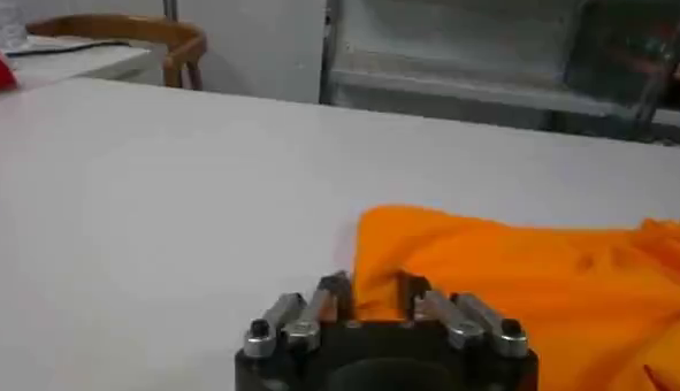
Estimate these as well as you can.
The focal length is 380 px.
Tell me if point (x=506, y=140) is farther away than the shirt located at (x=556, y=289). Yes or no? Yes.
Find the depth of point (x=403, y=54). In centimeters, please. Approx. 144.6 cm.
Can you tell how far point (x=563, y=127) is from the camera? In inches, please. Approx. 56.8 in.
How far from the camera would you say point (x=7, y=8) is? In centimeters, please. Approx. 64.6 cm.
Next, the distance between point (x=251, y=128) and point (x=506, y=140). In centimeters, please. Approx. 31.4 cm.
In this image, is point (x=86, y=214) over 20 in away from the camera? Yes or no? No.
